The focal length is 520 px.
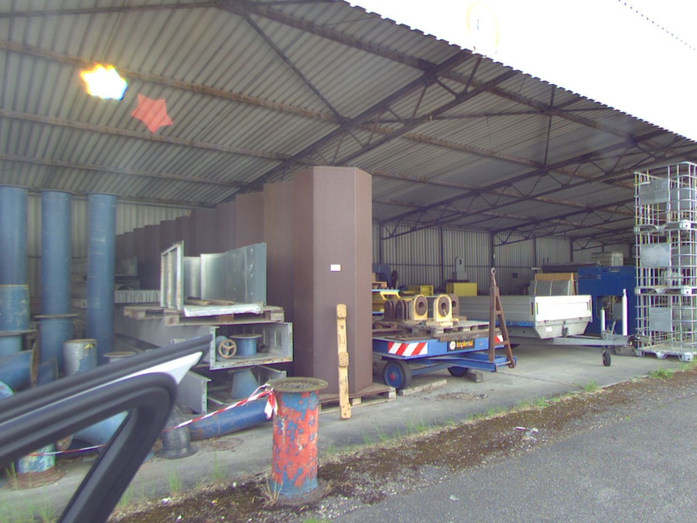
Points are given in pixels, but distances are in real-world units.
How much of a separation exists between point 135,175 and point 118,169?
0.89 metres

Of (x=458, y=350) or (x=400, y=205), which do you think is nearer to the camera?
(x=458, y=350)

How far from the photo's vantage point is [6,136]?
39.6ft

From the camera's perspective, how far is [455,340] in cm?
675

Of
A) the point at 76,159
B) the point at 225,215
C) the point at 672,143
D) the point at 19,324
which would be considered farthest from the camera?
the point at 76,159

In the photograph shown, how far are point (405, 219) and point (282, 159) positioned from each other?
27.8 ft

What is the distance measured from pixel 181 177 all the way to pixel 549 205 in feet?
51.5

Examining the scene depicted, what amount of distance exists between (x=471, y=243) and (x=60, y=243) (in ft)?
72.5

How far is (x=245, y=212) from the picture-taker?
25.4ft

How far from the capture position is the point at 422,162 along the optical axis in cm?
1558

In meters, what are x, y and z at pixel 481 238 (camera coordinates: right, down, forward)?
(6.96, -1.14, 26.90)

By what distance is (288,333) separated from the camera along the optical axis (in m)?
5.57

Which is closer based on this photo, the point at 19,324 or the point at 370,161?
the point at 19,324

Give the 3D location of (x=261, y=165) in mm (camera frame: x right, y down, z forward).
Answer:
(-2457, -2617, 15074)

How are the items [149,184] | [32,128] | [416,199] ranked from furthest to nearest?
[416,199]
[149,184]
[32,128]

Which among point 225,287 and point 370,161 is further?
point 370,161

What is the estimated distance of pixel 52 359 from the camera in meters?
5.74

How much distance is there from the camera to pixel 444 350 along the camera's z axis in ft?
21.8

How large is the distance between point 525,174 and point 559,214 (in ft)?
27.5

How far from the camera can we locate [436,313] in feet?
22.9

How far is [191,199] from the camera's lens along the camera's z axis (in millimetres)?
18163

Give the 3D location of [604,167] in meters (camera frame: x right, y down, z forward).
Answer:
(8.62, -3.06, 17.11)

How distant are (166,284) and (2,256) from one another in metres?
1.80
